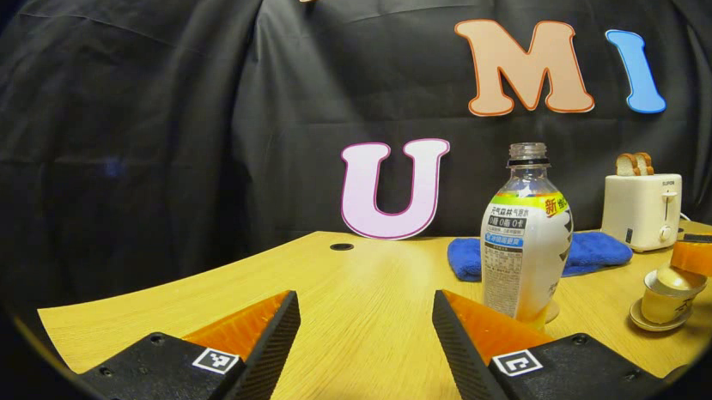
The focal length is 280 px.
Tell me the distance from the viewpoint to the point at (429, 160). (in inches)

~29.3 in

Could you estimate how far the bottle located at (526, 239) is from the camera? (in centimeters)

~13.4 cm

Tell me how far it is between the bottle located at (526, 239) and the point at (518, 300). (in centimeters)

~5.0 cm

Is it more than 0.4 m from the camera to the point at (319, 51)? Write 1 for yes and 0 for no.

1

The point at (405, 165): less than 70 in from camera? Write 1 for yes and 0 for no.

1

